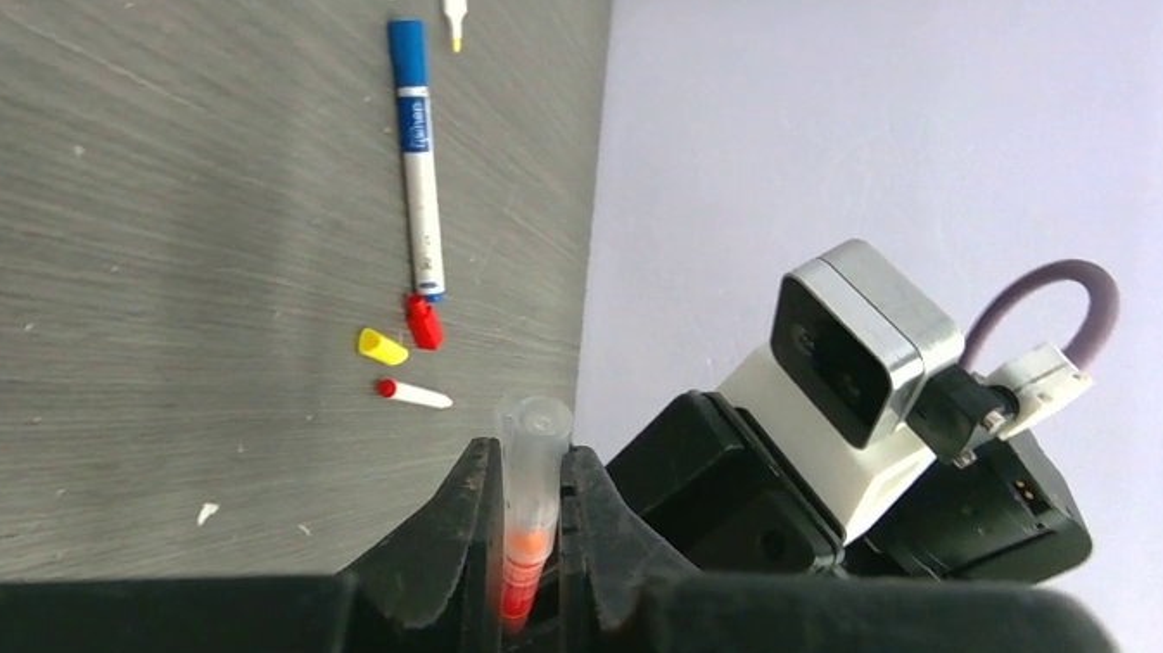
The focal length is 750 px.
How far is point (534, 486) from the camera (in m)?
0.142
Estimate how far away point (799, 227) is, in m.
0.733
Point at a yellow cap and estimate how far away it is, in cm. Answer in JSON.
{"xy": [379, 348], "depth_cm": 36.4}
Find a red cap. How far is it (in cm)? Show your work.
Position in the image: (424, 325)
Edges: (412, 296), (435, 349)
Span in pixels = sqrt((435 - 412)^2 + (349 - 296)^2) = 58 px
Real span ≈ 3.3 cm
Distance = focal length * real span / span in pixels = 750 * 3.3 / 58 = 42.7 cm
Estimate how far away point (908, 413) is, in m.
0.193
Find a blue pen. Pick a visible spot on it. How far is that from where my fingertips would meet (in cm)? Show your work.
Where the fingertips would meet: at (526, 464), depth ≈ 14.9 cm
Blue pen: at (403, 31), depth ≈ 36.3 cm
Ahead = object depth - fingertip depth = 36.3 - 14.9 = 21.4 cm
Right of the fingertips ≈ -6.4 cm
Down from the fingertips ≈ -18.5 cm
Straight-line distance = sqrt(ahead^2 + right^2 + down^2) = sqrt(21.4^2 + (-6.4)^2 + (-18.5)^2) = 29.0 cm
